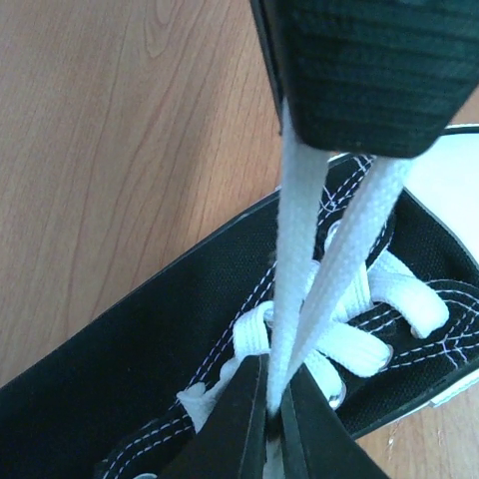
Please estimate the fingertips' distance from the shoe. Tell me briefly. It's 6.7 cm.
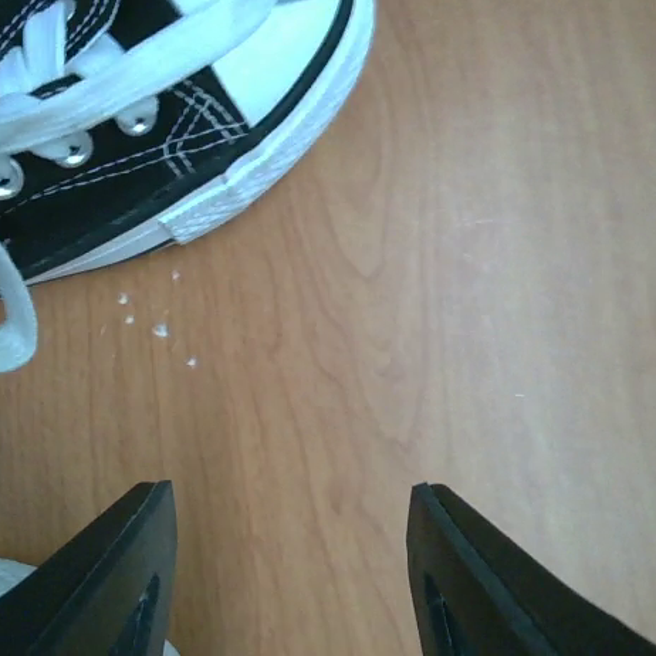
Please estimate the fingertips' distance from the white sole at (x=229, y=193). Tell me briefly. It's 8.5 cm.
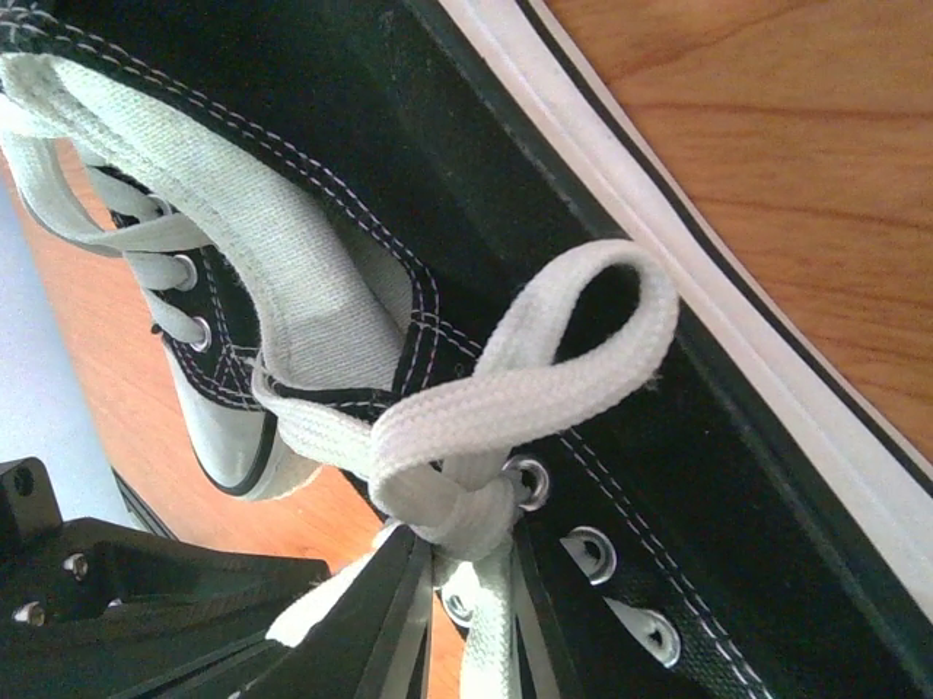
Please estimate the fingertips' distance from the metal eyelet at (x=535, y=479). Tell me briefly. It's 1.6 cm.
